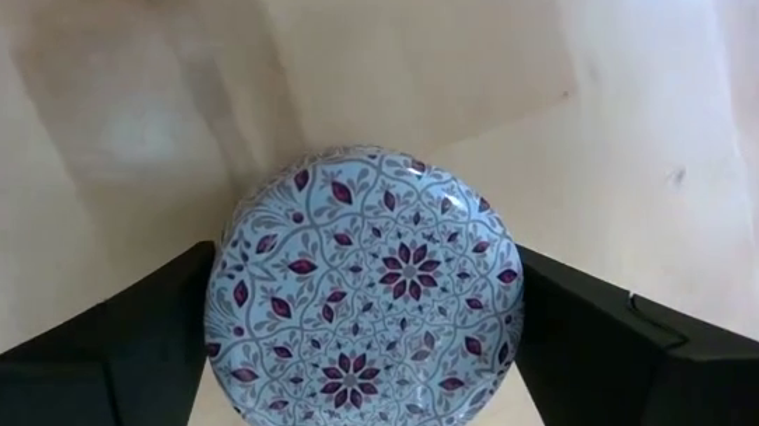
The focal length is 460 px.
What is the distance that the fingertips are from the stubby blue patterned holder located at [363, 293]?
(1) 1.5 in
(2) 2.2 in
(3) 1.0 in
Answer:
(3)
